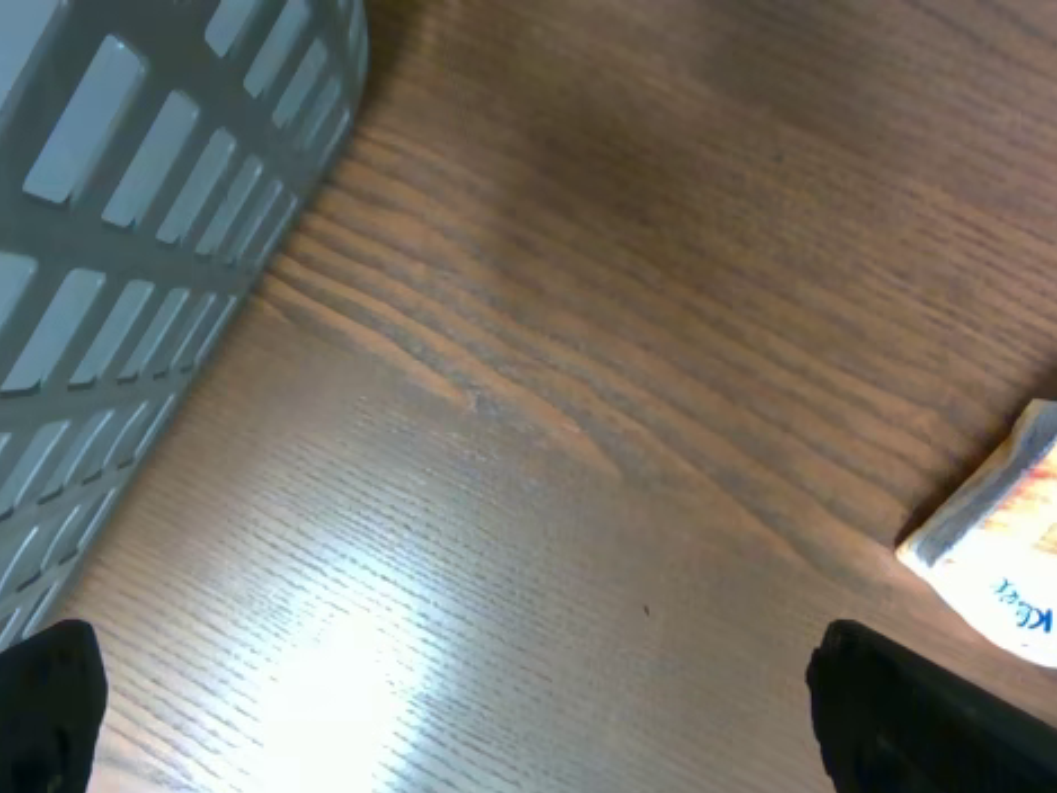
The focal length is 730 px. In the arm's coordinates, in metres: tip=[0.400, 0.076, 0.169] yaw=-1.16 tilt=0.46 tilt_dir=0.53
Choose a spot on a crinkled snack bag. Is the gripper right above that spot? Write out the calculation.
Crinkled snack bag: pixel (1046, 530)
Where the gripper would land: (474, 497)
Error right in the image ≈ 0.185 m
Error up in the image ≈ -0.004 m
Image right, in the arm's axes = (cos(yaw), sin(yaw)) = (cos(-1.16), sin(-1.16)) = (0.399, -0.917)
Image up, in the arm's axes = (-sin(yaw), cos(yaw)) = (0.917, 0.399)
Move = error right * image right + error up * image up = 0.185 * (0.399, -0.917) + (-0.004) * (0.917, 0.399) = (0.070, -0.171) m
Target = tip + move = (0.400, 0.076) + (0.070, -0.171) = (0.470, -0.095) m
Distance to move = sqrt(0.070^2 + (-0.171)^2) = 0.185 m
Lined up (within 0.02 m)? 0.185 >= 0.02, so no
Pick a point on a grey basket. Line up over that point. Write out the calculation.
Grey basket: pixel (25, 167)
Where the gripper would land: (474, 497)
Error right in the image ≈ -0.069 m
Error up in the image ≈ 0.070 m
Image right, in the arm's axes = (cos(yaw), sin(yaw)) = (cos(-1.16), sin(-1.16)) = (0.399, -0.917)
Image up, in the arm's axes = (-sin(yaw), cos(yaw)) = (0.917, 0.399)
Move = error right * image right + error up * image up = -0.069 * (0.399, -0.917) + 0.070 * (0.917, 0.399) = (0.037, 0.091) m
Target = tip + move = (0.400, 0.076) + (0.037, 0.091) = (0.437, 0.167) m
Distance to move = sqrt(0.037^2 + 0.091^2) = 0.098 m
Lined up before the move (within 0.02 m)? 0.098 >= 0.02, so no
